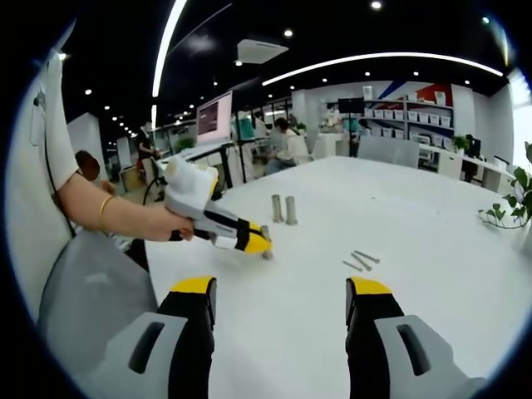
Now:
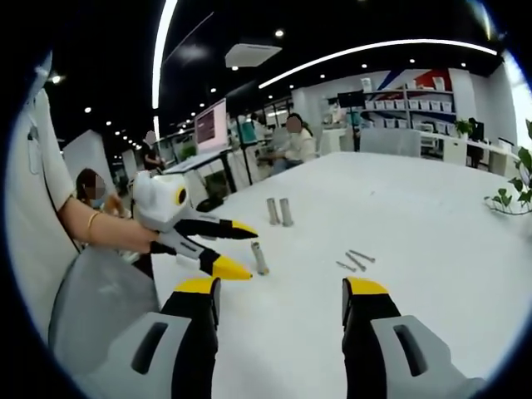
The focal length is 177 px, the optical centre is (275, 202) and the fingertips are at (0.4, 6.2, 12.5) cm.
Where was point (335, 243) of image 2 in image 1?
[338, 243]
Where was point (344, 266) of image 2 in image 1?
[350, 265]
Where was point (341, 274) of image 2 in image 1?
[346, 274]
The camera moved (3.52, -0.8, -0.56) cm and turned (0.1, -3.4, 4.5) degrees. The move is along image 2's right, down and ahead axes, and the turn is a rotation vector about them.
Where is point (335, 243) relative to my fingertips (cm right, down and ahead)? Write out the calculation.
In image 1: (338, 243)
Lens distortion: too large to triangulate
Depth by eye ~ 31.6 cm
Right of the camera ~ 11.4 cm
Down from the camera ~ 7.7 cm
Offset = (right, down, depth) - fingertips = (11.4, 7.7, 31.6) - (0.4, 6.2, 12.5) = (11.0, 1.5, 19.1) cm
Would closing now pinch that exact spot? no
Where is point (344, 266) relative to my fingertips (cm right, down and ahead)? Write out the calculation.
In image 1: (350, 265)
Lens distortion: too large to triangulate
Depth by eye ~ 25.6 cm
Right of the camera ~ 11.1 cm
Down from the camera ~ 10.3 cm
Offset = (right, down, depth) - fingertips = (11.1, 10.3, 25.6) - (0.4, 6.2, 12.5) = (10.7, 4.1, 13.1) cm
Would closing now pinch that exact spot? no
